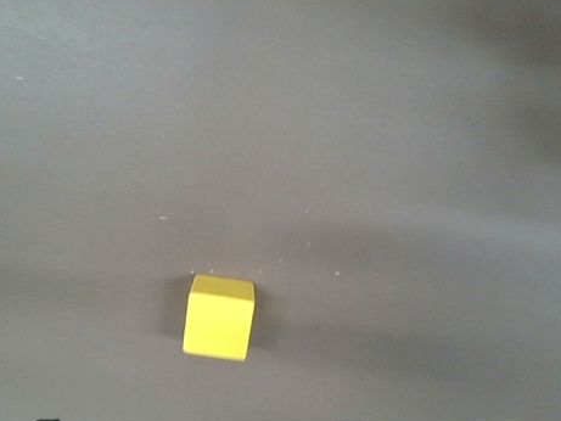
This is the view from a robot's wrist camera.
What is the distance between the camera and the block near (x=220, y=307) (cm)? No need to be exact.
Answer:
Its depth is about 36 cm.
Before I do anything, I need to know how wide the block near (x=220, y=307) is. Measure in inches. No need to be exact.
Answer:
I'd estimate 2 in.
